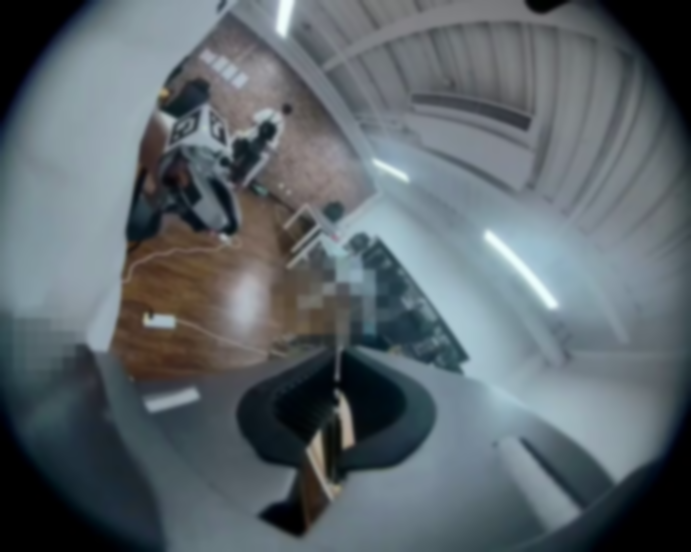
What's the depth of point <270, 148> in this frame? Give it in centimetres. 233
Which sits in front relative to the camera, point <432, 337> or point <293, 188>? point <432, 337>
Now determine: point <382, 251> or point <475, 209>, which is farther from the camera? point <382, 251>
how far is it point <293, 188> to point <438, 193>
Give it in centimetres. 285
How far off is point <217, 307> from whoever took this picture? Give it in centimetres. 95
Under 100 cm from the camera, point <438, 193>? No
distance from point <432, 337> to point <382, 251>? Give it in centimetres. 192
